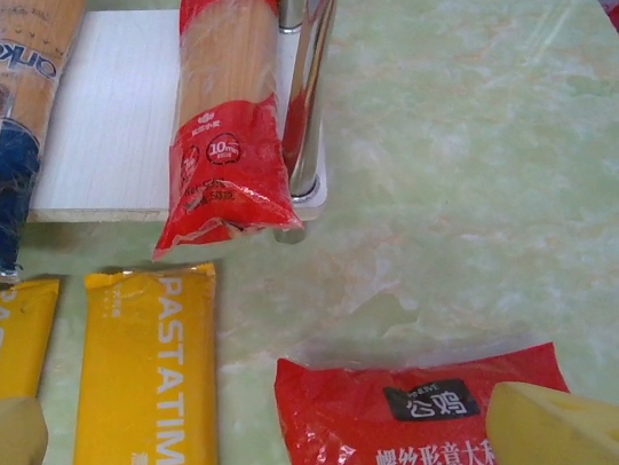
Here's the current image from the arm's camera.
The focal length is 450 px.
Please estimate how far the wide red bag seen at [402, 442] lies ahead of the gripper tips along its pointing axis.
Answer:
90 millimetres.
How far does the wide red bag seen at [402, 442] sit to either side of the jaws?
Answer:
72 millimetres right.
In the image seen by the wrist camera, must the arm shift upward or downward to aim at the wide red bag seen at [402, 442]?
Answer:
Down.
